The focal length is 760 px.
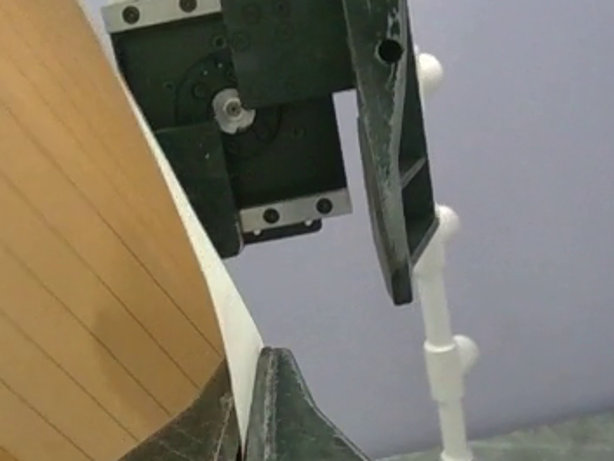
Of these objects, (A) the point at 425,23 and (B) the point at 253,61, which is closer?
(B) the point at 253,61

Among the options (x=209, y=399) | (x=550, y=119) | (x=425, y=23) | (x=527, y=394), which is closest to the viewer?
(x=209, y=399)

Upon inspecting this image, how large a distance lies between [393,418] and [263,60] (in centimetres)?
72.1

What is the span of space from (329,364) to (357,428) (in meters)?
0.095

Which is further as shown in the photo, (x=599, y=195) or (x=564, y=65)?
(x=599, y=195)

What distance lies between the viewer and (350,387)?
2.926ft

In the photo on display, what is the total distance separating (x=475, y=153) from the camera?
828 millimetres

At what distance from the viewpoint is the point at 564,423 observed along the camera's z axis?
92.3 cm

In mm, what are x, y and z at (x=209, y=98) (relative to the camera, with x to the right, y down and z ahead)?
(-35, -47, 271)

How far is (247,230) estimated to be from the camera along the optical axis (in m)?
0.279

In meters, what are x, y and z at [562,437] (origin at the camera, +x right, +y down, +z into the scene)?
(0.306, 0.248, 0.898)

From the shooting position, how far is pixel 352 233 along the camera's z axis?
0.833 m

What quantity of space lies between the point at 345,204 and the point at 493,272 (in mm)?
626

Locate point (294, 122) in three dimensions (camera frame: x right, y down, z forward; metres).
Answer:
(-0.005, -0.039, 0.275)

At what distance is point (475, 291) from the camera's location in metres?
0.879

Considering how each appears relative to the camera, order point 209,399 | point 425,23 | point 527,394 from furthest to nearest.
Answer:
point 527,394 > point 425,23 > point 209,399

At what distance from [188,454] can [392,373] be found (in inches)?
32.54

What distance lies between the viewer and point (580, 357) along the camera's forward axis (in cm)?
93.1

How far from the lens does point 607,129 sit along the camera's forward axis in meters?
0.844

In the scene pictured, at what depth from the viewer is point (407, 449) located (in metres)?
0.928

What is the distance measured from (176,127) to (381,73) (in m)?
0.076

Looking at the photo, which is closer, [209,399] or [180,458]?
[180,458]

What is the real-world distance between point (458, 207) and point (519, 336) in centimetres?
18.7
